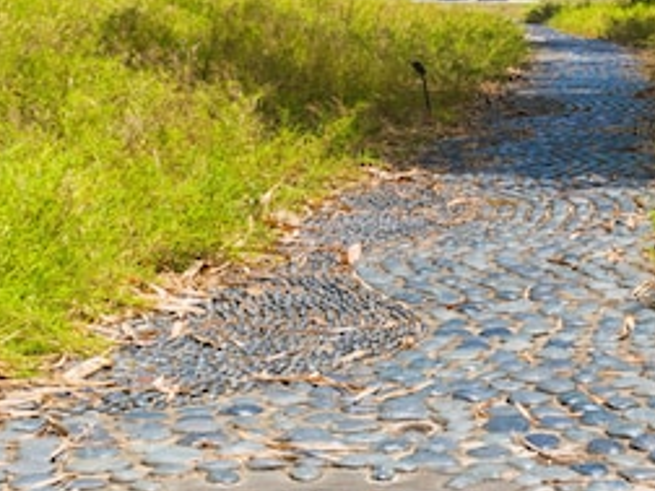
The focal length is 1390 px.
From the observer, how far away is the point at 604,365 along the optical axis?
5.91 m

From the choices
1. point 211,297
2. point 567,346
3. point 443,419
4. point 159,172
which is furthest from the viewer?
point 159,172

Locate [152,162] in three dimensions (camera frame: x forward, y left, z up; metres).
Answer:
(9.36, 1.15, 0.54)

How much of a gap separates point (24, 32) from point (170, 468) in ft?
24.0

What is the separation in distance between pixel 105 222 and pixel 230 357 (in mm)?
1854

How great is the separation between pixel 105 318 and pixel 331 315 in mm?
1119

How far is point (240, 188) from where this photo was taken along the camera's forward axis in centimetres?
946

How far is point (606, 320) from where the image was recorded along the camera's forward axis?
6.69 m

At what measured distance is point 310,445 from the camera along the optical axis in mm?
4977

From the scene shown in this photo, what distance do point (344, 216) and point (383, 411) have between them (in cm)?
462

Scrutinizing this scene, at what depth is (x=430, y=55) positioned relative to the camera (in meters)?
18.2

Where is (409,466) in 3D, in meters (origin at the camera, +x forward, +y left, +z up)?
(4.70, -0.28, -0.75)

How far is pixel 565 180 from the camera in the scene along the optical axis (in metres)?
11.1

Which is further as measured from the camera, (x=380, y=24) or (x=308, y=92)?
(x=380, y=24)

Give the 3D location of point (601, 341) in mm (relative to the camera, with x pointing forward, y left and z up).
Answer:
(6304, -1261, -441)

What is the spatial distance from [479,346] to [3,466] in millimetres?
2289

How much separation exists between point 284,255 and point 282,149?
265cm

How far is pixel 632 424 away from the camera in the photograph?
5068mm

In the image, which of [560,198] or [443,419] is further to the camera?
[560,198]

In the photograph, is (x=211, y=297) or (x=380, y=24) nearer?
(x=211, y=297)

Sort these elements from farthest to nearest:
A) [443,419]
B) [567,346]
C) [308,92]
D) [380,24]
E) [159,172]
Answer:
1. [380,24]
2. [308,92]
3. [159,172]
4. [567,346]
5. [443,419]

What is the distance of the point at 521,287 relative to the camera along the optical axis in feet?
24.6

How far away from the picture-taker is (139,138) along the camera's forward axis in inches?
389
